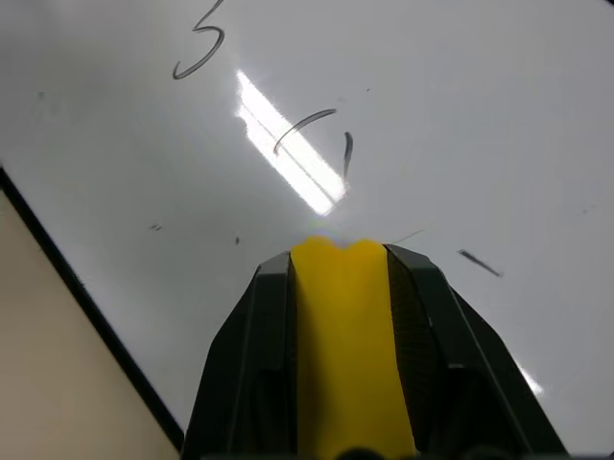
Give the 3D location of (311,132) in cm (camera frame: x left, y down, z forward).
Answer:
(-0.3, -3.4, 13.3)

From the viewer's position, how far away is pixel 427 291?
73 millimetres

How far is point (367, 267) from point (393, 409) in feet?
0.107

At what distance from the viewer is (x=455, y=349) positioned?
0.063m

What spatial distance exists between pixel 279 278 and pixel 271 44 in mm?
101

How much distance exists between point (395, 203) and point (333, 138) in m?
0.031

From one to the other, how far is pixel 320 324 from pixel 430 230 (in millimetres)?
53

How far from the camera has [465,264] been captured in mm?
117

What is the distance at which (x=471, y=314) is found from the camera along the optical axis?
0.071 meters

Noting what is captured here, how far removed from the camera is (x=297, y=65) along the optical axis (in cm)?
13.8

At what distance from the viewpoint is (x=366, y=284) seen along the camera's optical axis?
93 mm

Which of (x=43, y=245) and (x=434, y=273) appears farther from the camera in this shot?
(x=43, y=245)

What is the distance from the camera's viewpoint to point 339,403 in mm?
84

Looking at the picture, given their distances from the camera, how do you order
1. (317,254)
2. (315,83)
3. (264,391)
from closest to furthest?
(264,391) → (317,254) → (315,83)

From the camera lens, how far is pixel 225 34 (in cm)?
14.5

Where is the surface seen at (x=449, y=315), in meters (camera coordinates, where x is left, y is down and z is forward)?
(-0.027, 0.016, 0.069)

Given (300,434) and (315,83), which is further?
(315,83)

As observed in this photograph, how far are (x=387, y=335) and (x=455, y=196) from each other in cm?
5.7

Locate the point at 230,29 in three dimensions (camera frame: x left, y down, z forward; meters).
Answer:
(0.028, -0.078, 0.145)

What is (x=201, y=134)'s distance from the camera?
13.7cm

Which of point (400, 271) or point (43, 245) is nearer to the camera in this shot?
point (400, 271)

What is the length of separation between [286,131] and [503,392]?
4.07 inches

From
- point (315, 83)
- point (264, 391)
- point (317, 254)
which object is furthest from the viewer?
point (315, 83)
